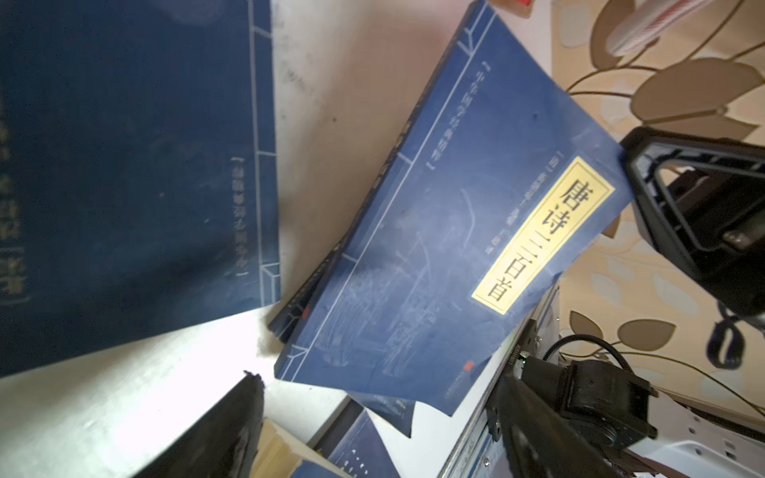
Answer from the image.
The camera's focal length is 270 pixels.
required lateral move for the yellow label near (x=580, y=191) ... right
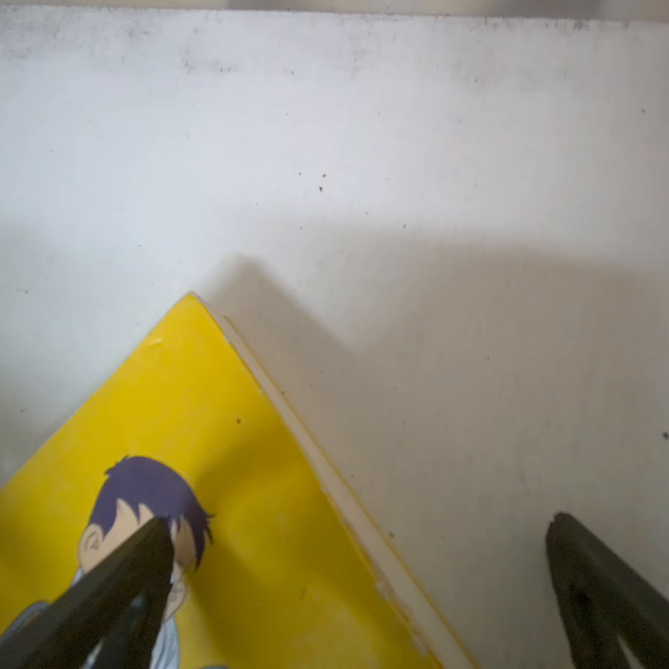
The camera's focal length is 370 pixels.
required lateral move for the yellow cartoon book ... left
